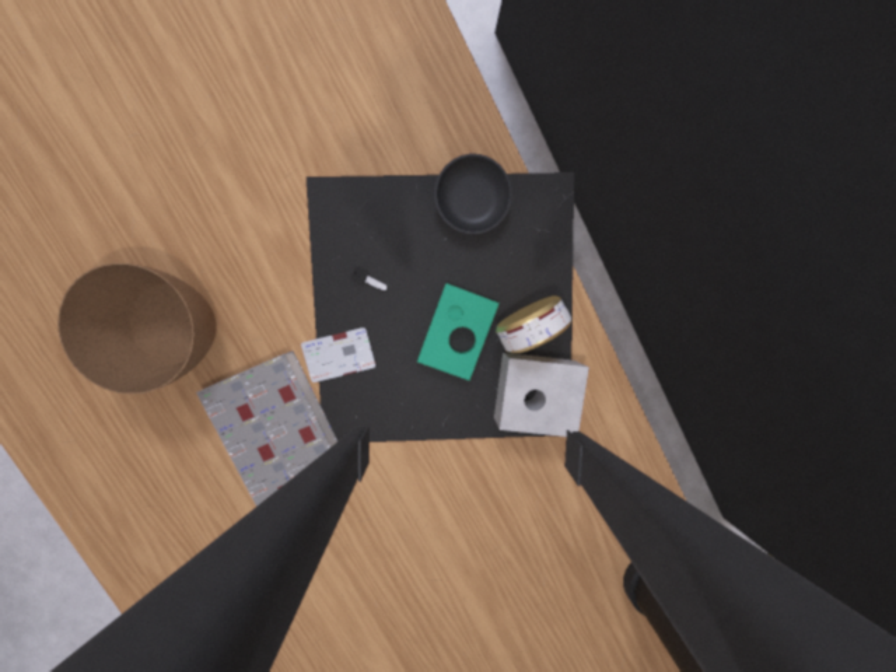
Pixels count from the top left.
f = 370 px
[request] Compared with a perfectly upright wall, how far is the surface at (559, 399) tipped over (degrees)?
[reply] 90
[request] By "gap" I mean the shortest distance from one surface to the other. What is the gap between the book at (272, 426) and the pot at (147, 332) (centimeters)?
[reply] 2.6
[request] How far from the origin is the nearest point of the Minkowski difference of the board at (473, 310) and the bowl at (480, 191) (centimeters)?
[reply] 6.6
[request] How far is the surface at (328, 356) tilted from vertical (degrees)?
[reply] 90
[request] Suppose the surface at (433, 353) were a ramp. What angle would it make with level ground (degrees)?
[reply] 0
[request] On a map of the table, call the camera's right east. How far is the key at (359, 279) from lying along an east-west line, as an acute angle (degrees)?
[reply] 27
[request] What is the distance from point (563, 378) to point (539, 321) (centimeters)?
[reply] 9.3
